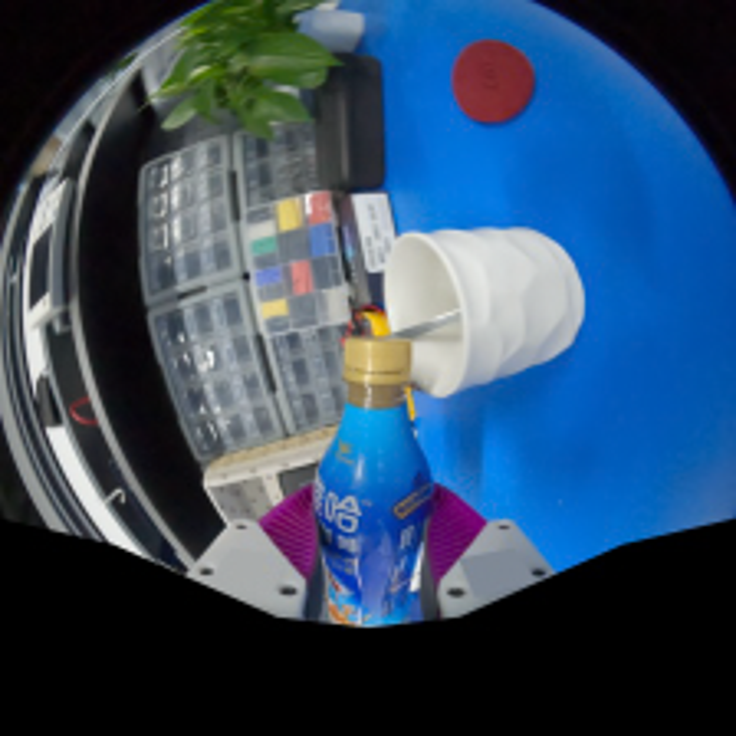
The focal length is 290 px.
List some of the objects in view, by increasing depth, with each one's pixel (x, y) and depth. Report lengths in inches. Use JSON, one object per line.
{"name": "white ribbed cup", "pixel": [517, 297], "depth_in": 4.5}
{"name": "clear plastic organizer box", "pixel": [188, 228], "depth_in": 13.9}
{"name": "clear plastic organizer box", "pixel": [287, 221], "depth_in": 14.0}
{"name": "clear plastic organizer box", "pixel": [208, 346], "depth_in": 16.0}

